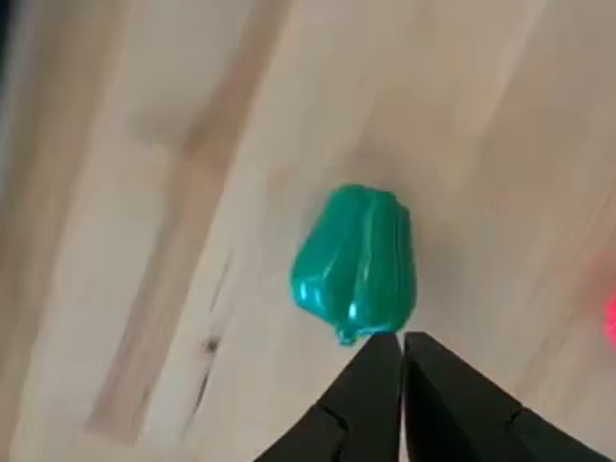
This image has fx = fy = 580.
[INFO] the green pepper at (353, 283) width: 1.8 inches
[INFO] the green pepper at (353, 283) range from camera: 8.1 inches
